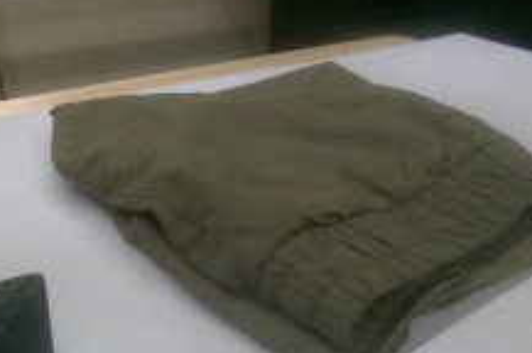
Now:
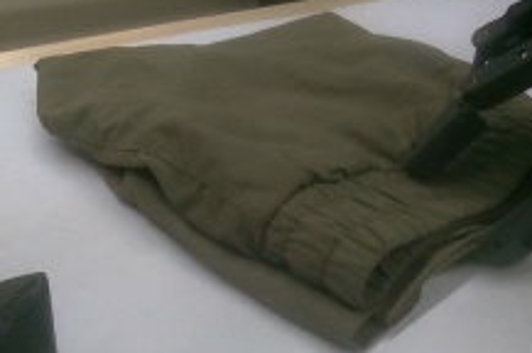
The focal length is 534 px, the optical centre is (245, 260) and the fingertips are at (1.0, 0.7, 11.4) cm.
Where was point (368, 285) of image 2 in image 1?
[357, 327]
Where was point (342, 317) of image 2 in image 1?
out of view
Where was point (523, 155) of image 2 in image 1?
[516, 200]
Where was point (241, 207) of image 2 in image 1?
[237, 252]
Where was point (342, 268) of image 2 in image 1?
[329, 315]
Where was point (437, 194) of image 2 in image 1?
[428, 236]
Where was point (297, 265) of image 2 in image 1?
[290, 308]
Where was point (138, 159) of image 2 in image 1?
[143, 204]
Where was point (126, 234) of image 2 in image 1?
[131, 273]
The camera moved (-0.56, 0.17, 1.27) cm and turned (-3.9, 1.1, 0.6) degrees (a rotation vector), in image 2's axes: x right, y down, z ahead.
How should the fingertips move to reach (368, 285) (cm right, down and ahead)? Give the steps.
Same point in image 1: (357, 327)
Lens distortion: small
Without the rotation = (357, 327) rotated by (3.9, -1.1, -0.6) degrees = (346, 289)
Shift in x = 346 - 368 = -22 px
Pixels from centre = 346 - 245 = 101 px
Depth = (focal length * move right - pixels from centre * move ahead) / shift = (534 * (-0.56) - 101 * 1.27) / (-22) = (-299.04 - 128.27) / (-22) = -427.31 / (-22) = 19.4 cm
Right of the camera = (x - centre x) * depth / focal length = (368 - 245) * 19.4 / 534 = 4.5 cm
Down from the camera = (y - centre y) * depth / focal length = (285 - 260) * 19.4 / 534 = 0.9 cm
From the fingertips = (right, down, depth) - fingertips = (4.5, 0.9, 19.4) - (1.0, 0.7, 11.4) = (3.5, 0.2, 8.0) cm
If I closed now, would that point be between the fingertips? no
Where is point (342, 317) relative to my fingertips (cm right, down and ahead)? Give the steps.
Same point in image 1: out of view, so can't triangulate
Estimated depth: about 19.3 cm
Right of the camera = (x - centre x) * depth / focal length = (342 - 245) * 19.3 / 534 = 3.5 cm
Down from the camera = (y - centre y) * depth / focal length = (317 - 260) * 19.3 / 534 = 2.1 cm
From the fingertips = (right, down, depth) - fingertips = (3.5, 2.1, 19.3) - (1.0, 0.7, 11.4) = (2.5, 1.4, 7.9) cm
If I closed now, would that point be between the fingertips? no
